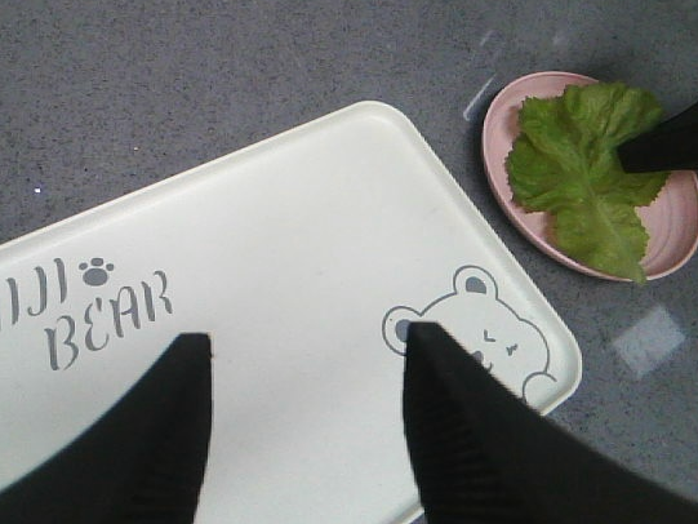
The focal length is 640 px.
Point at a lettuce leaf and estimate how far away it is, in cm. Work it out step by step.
Position in the image: (565, 172)
Opposite edges: (507, 156), (659, 189)
Span in pixels = √((659 - 507)² + (189 - 156)²) = 156 px
Actual span ≈ 12.1 cm
Depth = focal length × actual span / span in pixels = 640 × 12.1 / 156 = 49.6 cm
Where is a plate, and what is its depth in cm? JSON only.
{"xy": [674, 217], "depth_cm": 54.8}
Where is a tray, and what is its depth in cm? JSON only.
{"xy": [298, 248], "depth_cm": 45.5}
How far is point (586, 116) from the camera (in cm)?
53.4
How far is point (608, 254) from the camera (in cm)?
49.4
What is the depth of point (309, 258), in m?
0.453
